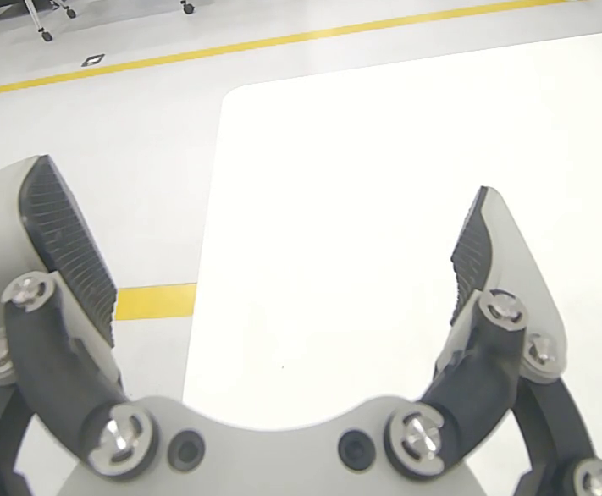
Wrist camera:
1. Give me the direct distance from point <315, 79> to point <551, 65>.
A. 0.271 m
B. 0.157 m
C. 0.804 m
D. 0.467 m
A
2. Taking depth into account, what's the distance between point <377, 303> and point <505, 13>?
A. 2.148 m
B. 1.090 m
A
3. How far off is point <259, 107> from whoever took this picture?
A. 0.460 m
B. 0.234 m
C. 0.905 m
A
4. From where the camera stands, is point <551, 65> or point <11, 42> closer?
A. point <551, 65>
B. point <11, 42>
A
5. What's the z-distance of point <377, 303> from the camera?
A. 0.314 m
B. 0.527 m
A
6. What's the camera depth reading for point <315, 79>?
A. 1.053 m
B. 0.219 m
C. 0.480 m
C
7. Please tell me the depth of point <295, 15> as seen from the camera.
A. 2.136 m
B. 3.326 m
A
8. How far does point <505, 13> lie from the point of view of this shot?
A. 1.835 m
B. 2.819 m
A
